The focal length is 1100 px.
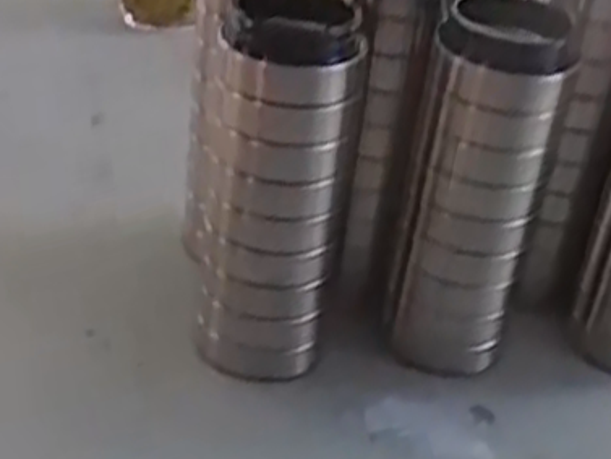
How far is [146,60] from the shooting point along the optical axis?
35.45 inches

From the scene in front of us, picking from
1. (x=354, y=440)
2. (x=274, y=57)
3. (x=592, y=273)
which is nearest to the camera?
(x=274, y=57)

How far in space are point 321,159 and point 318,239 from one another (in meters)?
0.044

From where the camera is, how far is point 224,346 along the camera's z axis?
1.850ft

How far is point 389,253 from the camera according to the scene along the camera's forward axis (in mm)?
587

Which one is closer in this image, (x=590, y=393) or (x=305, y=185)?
(x=305, y=185)

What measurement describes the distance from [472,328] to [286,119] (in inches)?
6.17

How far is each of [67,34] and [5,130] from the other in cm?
9.6

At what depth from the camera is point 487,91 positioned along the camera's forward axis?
50.6 cm

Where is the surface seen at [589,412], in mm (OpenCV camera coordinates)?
(142, 92, 564)

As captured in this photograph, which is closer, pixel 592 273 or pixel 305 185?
pixel 305 185

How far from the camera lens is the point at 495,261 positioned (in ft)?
1.792

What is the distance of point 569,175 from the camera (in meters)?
0.599

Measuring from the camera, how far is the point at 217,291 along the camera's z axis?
1.844 ft

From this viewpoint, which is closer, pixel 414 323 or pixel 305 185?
pixel 305 185

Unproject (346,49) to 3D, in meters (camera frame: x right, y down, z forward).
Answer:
(0.018, -0.079, 0.484)

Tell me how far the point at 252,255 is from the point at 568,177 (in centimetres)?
18.2

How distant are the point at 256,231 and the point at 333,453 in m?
0.111

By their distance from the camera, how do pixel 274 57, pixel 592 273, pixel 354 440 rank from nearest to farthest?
pixel 274 57, pixel 354 440, pixel 592 273

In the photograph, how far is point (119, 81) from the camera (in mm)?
907

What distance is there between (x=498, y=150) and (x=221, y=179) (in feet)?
0.430

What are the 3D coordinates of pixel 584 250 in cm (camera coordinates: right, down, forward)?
(15.1, 1.1, 60.6)

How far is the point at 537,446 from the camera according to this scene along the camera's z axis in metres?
0.542
